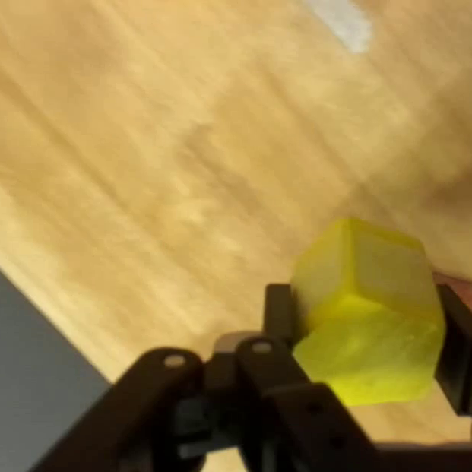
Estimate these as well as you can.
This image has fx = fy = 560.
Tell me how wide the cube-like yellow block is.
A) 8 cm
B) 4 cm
B)
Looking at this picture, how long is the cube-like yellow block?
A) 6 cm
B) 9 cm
A)
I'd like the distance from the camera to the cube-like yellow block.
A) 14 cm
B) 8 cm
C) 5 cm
A)
